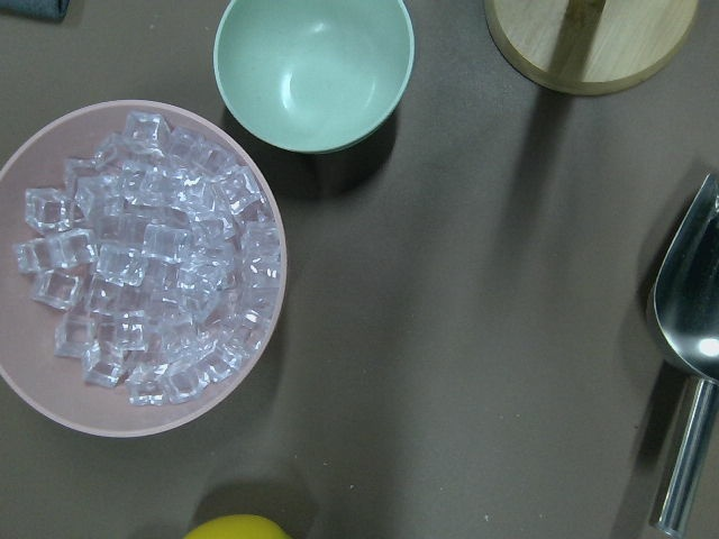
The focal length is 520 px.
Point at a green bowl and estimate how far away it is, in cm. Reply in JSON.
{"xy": [312, 72], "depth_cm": 39.8}
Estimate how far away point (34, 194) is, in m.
0.343
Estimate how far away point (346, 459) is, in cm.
38.2
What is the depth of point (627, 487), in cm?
36.1
